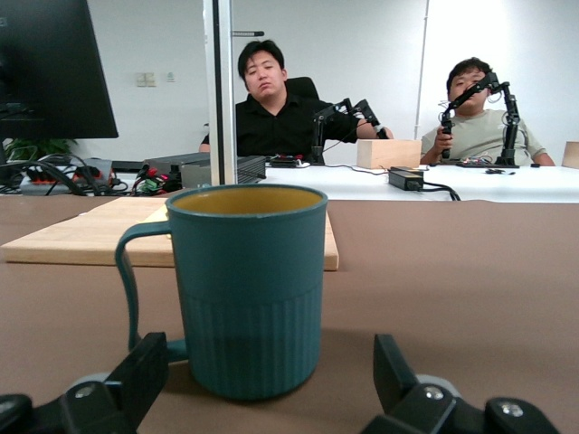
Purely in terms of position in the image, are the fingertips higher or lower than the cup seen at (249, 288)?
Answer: Lower.
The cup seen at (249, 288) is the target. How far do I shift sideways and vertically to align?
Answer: Left: 0.3 in, up: 1.3 in.
